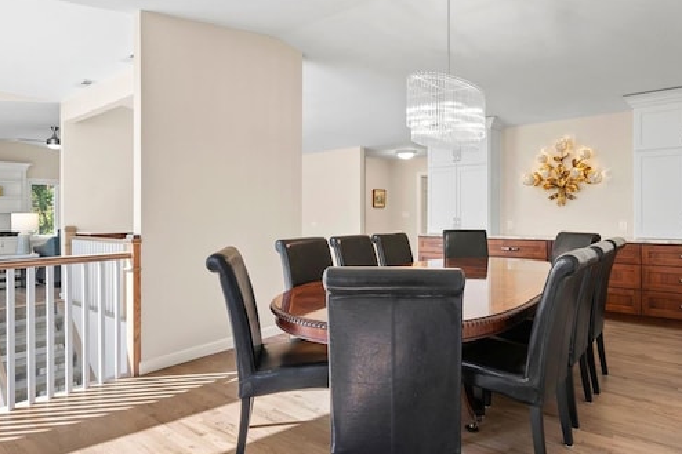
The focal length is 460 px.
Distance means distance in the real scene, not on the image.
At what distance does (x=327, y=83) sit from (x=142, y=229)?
7.83 feet

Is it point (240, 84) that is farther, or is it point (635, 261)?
point (635, 261)

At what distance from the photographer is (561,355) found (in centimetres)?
190

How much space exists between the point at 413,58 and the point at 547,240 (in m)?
2.65

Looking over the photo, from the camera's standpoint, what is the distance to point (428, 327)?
4.68 ft

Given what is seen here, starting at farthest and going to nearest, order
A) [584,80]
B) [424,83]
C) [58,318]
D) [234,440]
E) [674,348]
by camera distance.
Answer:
[58,318], [584,80], [674,348], [424,83], [234,440]

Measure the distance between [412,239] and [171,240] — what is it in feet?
21.6

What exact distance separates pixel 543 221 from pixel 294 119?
3657 mm

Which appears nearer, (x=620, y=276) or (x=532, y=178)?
(x=620, y=276)

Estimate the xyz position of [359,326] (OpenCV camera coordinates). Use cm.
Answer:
(6, 31, 145)

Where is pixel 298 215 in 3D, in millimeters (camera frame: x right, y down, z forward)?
(-362, -99, 4079)

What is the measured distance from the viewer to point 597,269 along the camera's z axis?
233cm

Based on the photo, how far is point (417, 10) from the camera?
295 centimetres

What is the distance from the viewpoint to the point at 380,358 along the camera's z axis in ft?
4.78

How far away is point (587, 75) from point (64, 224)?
5600 millimetres

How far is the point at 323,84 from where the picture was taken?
469 centimetres

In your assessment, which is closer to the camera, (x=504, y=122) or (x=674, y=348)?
(x=674, y=348)

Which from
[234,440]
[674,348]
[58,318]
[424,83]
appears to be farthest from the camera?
[58,318]

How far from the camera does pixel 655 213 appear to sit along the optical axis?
4598 millimetres

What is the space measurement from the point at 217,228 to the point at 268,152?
0.77 metres

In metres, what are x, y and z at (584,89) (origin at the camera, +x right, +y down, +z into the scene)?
(2.45, -1.39, 4.48)

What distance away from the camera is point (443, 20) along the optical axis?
10.1ft

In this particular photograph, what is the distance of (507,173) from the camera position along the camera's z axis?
6215 millimetres
